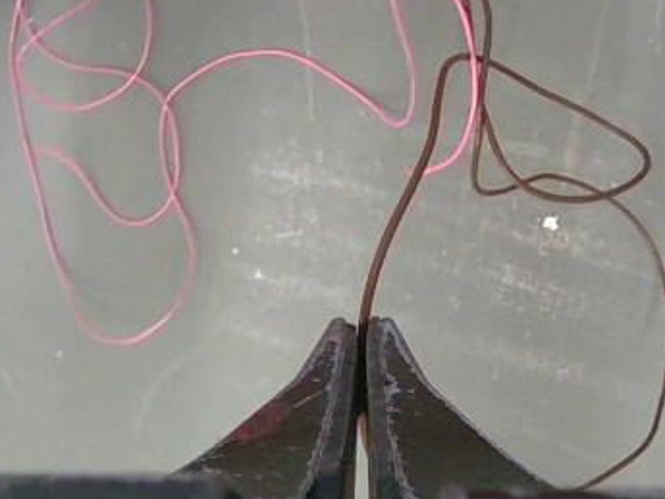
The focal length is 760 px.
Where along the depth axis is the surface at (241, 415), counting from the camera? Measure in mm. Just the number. 393
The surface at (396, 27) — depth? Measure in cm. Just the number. 31.5
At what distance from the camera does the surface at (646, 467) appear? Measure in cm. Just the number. 30.1
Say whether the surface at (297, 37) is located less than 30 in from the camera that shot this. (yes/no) Yes
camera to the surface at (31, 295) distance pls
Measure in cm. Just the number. 44.8
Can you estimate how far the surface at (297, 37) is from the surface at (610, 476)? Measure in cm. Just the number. 23.2
